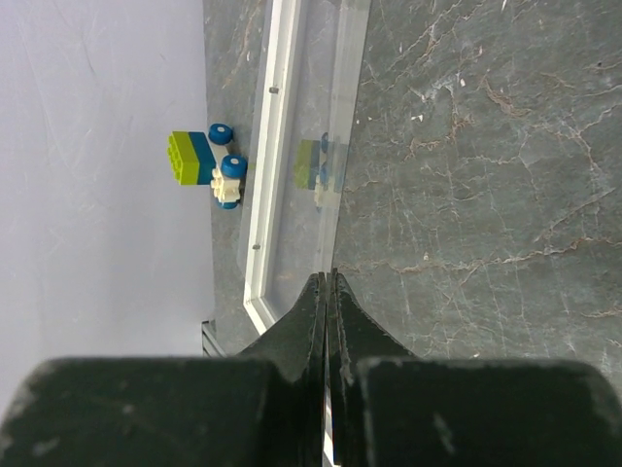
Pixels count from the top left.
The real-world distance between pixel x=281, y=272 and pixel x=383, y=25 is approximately 0.237 m.
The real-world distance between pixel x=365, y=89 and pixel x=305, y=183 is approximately 0.103 m.
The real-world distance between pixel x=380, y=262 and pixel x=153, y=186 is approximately 0.508 m.
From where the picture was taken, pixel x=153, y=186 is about 0.669 m away.
